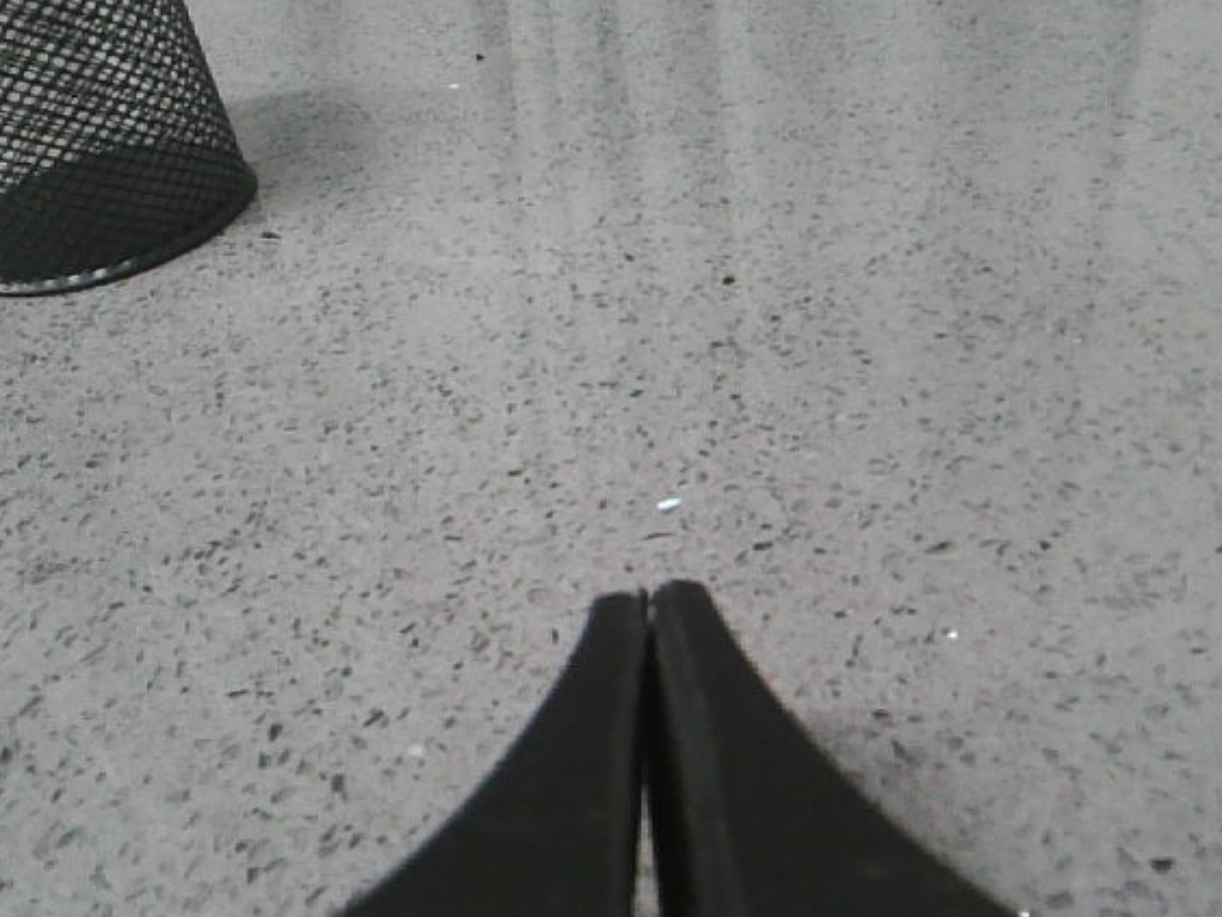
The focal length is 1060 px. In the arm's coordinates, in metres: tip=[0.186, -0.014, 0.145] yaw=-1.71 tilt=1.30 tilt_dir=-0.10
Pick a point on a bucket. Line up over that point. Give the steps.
Bucket: pixel (79, 96)
Where the gripper would land: (706, 846)
Error right in the picture ≈ -0.138 m
Error up in the picture ≈ 0.182 m
Picture right, in the arm's axes = (cos(yaw), sin(yaw)) = (cos(-1.71), sin(-1.71)) = (-0.139, -0.990)
Picture up, in the arm's axes = (-sin(yaw), cos(yaw)) = (0.990, -0.139)
Move = error right × picture right + error up × picture up = -0.138 × (-0.139, -0.990) + 0.182 × (0.990, -0.139) = (0.199, 0.111) m
Goal = tip + move = (0.186, -0.014) + (0.199, 0.111) = (0.385, 0.097) m
Distance to move = √(0.199² + 0.111²) = 0.228 m
Lined up to begin with (within 0.02 m)? 0.228 ≥ 0.02, so no
